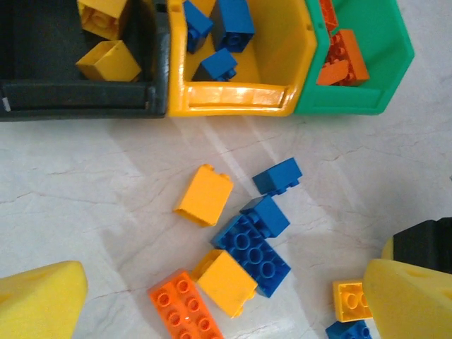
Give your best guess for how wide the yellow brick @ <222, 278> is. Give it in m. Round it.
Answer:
Probably around 0.03 metres.
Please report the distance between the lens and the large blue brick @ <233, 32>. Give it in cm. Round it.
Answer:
It's roughly 26 centimetres from the lens.
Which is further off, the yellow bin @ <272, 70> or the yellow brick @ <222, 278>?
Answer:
the yellow bin
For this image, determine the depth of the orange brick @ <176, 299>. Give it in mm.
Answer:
It's 203 millimetres away.
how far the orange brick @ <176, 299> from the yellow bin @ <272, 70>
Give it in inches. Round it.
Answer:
roughly 9 inches
